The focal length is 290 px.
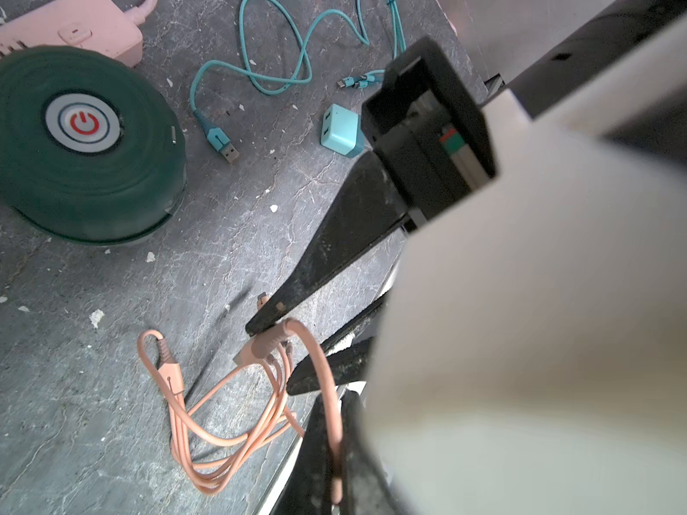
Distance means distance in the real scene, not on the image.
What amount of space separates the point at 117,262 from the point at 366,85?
324 millimetres

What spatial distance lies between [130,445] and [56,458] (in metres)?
0.039

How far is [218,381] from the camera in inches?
9.72

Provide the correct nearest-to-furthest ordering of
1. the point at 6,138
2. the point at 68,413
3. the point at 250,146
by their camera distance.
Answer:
1. the point at 6,138
2. the point at 68,413
3. the point at 250,146

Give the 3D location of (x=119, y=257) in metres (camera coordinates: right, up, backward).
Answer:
(-0.170, 0.000, -0.216)

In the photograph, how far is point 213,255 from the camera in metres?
0.253

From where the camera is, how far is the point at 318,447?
75 millimetres

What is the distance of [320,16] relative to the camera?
1.102 ft

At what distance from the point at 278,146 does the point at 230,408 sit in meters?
0.234

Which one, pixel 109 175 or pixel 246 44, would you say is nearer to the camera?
pixel 109 175

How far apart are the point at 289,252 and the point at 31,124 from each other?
0.197 metres

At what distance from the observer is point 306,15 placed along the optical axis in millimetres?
327

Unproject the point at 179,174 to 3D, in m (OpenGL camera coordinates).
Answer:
(-0.091, 0.043, -0.157)

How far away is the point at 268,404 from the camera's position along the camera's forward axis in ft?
0.801

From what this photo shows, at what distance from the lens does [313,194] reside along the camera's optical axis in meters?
0.312

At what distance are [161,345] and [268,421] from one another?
10.0 cm

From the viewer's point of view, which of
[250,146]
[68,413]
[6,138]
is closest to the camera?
[6,138]

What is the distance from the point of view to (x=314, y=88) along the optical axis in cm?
32.4

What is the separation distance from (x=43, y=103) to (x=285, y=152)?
0.644 ft

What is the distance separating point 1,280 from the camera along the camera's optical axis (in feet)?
0.600

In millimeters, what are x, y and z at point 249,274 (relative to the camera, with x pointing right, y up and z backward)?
(-88, -14, -268)

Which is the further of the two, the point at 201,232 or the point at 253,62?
the point at 253,62

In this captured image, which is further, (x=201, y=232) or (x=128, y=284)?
(x=201, y=232)
